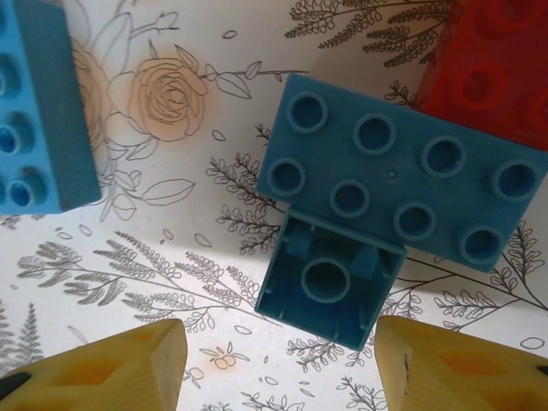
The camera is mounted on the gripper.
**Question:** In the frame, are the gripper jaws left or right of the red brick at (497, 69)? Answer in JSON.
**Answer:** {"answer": "left"}

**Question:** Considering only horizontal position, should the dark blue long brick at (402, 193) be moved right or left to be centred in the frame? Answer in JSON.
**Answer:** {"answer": "left"}

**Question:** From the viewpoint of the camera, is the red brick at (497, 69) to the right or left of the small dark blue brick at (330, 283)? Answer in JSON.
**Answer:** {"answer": "right"}

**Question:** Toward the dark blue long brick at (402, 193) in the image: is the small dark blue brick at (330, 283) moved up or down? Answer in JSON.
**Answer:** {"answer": "up"}

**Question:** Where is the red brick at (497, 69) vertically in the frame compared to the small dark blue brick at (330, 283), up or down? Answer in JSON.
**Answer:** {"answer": "up"}

